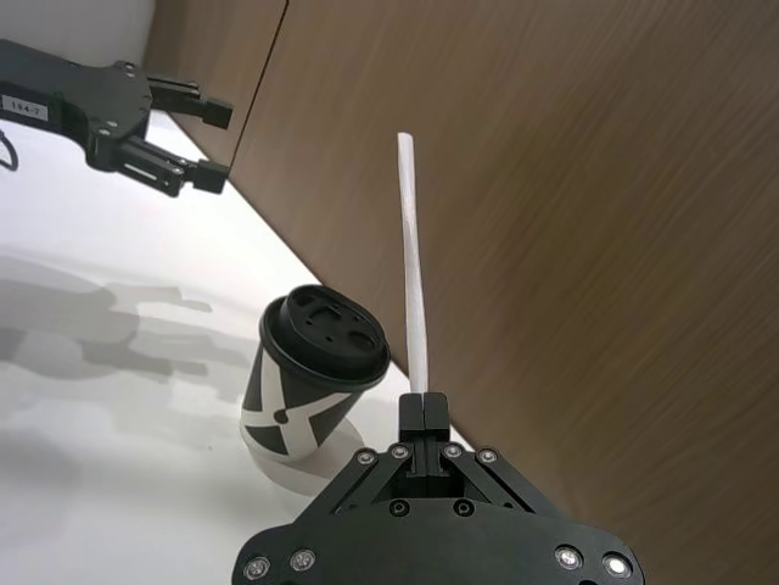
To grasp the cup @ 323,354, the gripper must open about eight centimetres.
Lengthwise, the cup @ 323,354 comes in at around twelve centimetres.
